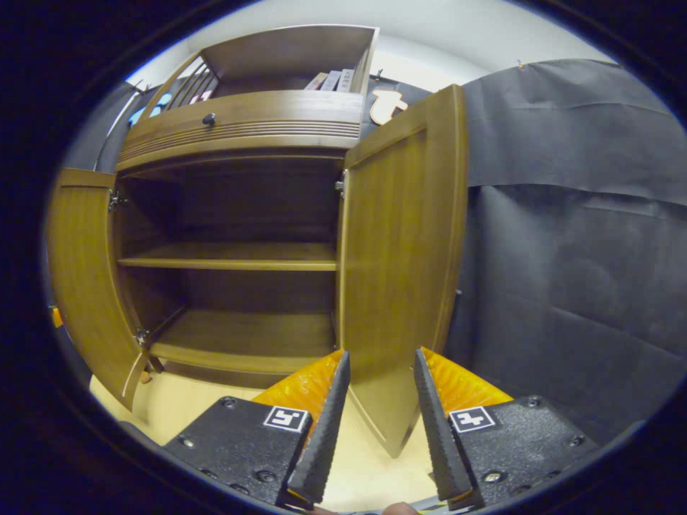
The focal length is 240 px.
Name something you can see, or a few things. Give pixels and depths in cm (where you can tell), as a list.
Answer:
- cabinet (244, 121): 31.2 cm
- shelf (230, 257): 42.5 cm
- small dark knob (208, 118)
- bottom board (244, 336): 59.5 cm

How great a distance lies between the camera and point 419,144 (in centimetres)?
15.6

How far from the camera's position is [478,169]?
766 millimetres

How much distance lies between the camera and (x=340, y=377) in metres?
0.109

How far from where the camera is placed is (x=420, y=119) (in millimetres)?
150

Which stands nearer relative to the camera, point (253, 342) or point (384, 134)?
point (384, 134)

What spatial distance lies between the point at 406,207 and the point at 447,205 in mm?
54

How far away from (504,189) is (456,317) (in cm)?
73.8

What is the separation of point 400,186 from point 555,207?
0.646 metres

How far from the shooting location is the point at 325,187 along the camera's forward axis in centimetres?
65.3

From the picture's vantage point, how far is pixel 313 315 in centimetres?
76.4

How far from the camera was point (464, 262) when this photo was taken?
985 mm

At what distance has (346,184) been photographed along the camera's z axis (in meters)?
0.360

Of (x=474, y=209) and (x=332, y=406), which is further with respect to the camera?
(x=474, y=209)

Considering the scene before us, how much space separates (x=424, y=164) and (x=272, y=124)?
0.312 meters

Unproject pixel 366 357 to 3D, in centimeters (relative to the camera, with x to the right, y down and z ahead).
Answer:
(2.8, 16.3, 29.9)

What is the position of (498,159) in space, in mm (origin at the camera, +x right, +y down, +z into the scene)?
(571, -438, 653)

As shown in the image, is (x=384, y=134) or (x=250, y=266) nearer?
(x=384, y=134)
